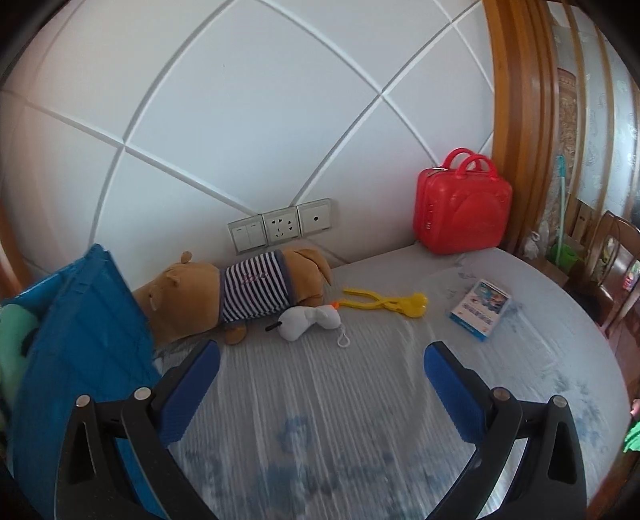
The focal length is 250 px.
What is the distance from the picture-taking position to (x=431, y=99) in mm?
500

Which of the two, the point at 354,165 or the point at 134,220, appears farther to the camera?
the point at 354,165

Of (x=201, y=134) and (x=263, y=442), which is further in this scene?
(x=201, y=134)

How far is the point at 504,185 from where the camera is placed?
1.660 ft

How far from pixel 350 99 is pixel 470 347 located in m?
0.584

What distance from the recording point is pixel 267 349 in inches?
18.10

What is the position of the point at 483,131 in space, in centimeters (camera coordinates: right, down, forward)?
(56.2, -47.7, 60.4)

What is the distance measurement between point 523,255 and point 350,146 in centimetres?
97.3

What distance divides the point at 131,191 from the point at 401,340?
0.640m

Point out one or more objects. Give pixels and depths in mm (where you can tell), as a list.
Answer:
- striped shirt (240,292): 459 mm
- yellow plastic clip toy (384,302): 512 mm
- red toy suitcase (462,214): 533 mm
- blue bin (84,332)
- small white plush (308,322): 461 mm
- small blue book (480,309): 451 mm

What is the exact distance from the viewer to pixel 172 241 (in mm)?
493

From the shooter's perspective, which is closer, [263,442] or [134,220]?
[263,442]

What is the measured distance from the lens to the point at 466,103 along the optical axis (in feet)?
1.733

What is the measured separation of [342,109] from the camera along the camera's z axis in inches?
18.26

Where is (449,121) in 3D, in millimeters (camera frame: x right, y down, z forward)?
(384, -441, 552)

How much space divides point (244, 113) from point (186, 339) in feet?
1.640

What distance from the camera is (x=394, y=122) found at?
1.690ft

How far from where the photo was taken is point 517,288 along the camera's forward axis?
1.637ft
